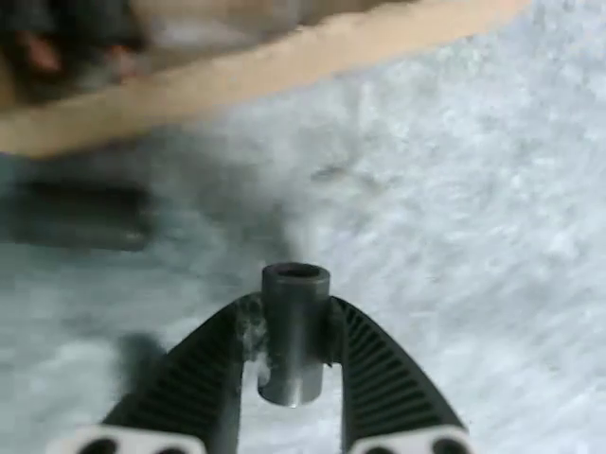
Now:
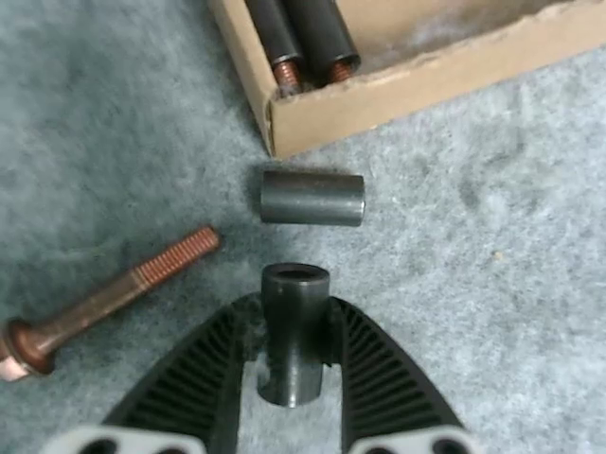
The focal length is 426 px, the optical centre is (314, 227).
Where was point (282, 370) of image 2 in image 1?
moved
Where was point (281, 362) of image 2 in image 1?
moved
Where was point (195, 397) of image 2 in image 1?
on the gripper
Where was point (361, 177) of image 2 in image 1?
[140, 192]
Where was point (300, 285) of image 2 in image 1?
moved
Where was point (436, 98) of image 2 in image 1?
[254, 95]
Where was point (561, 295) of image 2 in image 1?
hidden
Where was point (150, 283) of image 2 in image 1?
out of view
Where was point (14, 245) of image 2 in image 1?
out of view
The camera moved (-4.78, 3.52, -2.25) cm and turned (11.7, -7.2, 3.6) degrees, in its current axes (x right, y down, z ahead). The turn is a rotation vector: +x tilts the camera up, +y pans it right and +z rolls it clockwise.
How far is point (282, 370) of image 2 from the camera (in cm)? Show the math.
Same point in image 1: it moved, so can't triangulate
Depth: about 11.3 cm
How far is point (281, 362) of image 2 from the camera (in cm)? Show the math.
Same point in image 1: it moved, so can't triangulate
Depth: about 11.2 cm
